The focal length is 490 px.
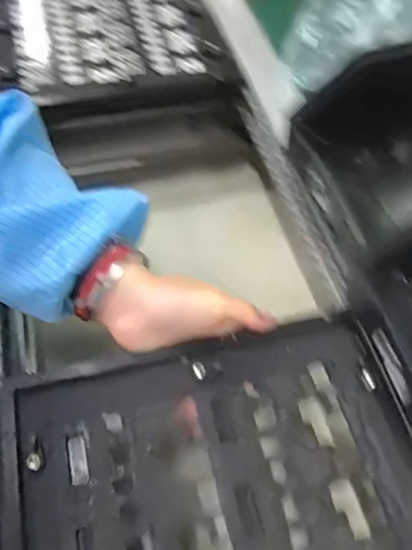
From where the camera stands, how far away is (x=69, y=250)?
0.320 meters

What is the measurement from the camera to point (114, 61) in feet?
1.825

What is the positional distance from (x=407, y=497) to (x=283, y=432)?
3.36 inches

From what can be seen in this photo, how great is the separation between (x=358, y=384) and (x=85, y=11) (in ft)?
1.834

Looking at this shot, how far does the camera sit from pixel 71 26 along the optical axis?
0.601 meters

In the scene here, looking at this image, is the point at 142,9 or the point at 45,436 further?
the point at 142,9

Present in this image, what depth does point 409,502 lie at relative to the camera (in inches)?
12.22

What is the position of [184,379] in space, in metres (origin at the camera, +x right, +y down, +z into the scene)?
(-0.016, 0.076, 0.350)

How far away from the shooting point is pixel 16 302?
13.37 inches

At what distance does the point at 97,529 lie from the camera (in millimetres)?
298

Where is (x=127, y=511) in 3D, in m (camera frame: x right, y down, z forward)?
(-0.049, 0.148, 0.303)

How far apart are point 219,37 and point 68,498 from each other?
0.530 meters

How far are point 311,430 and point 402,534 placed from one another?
0.260ft

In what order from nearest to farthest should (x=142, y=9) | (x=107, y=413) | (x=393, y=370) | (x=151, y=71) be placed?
(x=393, y=370), (x=107, y=413), (x=151, y=71), (x=142, y=9)

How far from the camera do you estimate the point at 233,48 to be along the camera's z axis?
23.12 inches

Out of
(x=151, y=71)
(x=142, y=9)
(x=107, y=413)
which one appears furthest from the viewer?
(x=142, y=9)

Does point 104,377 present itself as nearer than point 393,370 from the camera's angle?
No

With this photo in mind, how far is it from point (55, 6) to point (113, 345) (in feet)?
1.498

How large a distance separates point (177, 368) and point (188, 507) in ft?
0.302

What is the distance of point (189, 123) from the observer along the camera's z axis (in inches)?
25.89

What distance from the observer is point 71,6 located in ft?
2.056

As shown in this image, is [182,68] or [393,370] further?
[182,68]

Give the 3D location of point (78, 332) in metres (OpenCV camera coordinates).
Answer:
(-0.125, 0.057, 0.474)
